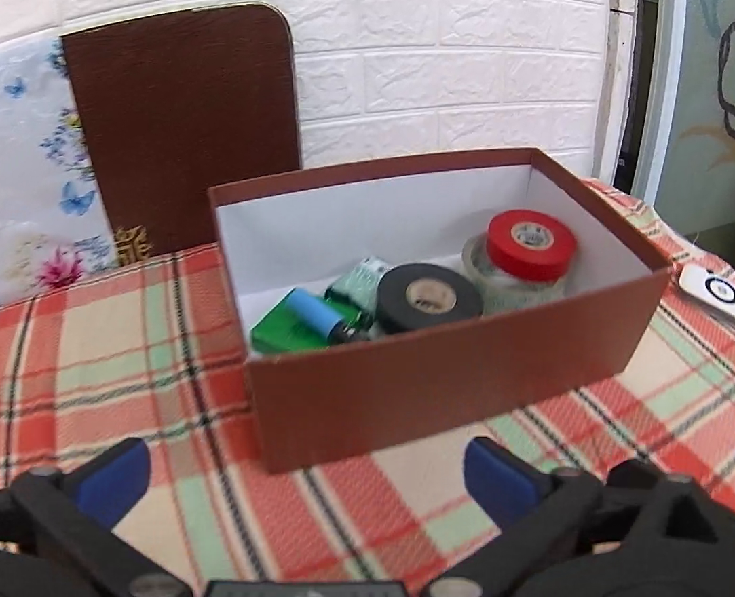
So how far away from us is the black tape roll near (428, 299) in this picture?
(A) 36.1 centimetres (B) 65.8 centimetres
A
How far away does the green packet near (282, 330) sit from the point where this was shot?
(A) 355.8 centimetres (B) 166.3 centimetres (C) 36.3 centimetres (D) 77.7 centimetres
C
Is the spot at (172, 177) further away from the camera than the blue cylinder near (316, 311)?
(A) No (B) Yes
B
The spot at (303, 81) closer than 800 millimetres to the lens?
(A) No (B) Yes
B
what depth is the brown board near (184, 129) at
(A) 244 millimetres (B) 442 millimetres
B
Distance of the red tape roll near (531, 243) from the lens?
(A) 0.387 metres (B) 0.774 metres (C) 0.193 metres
A
